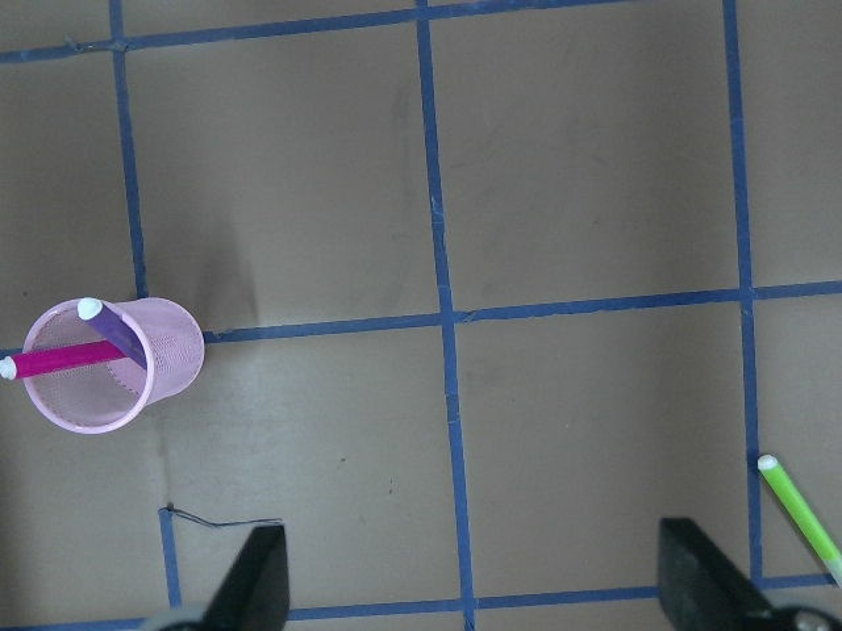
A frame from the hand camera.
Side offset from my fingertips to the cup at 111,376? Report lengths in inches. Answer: The left/right displacement of the cup at 111,376 relative to the tool tip is 10.5 in to the left.
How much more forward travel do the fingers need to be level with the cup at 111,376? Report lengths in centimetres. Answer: The fingertips would draw even with the cup at 111,376 after a forward move of 33.5 cm.
